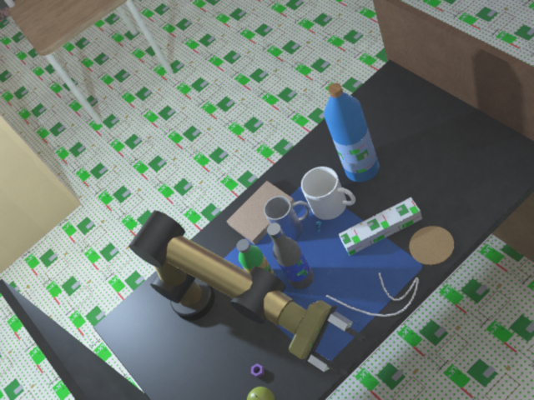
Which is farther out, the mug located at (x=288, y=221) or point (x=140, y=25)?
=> point (x=140, y=25)
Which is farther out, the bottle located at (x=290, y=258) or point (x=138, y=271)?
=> point (x=138, y=271)
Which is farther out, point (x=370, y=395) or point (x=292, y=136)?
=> point (x=292, y=136)
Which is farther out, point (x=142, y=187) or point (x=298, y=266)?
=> point (x=142, y=187)
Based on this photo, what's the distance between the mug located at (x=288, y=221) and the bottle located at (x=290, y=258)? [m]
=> 0.15 m
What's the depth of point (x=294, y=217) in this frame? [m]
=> 1.83 m
